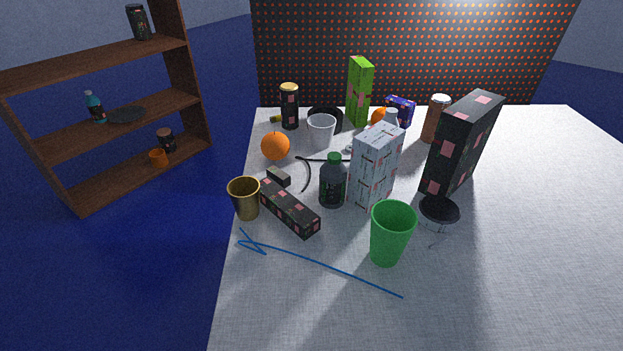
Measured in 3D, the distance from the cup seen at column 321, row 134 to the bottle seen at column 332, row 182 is 0.222 m.
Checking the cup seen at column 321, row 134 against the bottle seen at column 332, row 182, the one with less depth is the bottle.
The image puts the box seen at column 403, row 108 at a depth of 0.911 m.
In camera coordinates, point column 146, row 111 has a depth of 1.595 m.
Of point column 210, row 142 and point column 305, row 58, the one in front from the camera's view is point column 305, row 58.
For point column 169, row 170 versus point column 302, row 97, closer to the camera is point column 302, row 97.
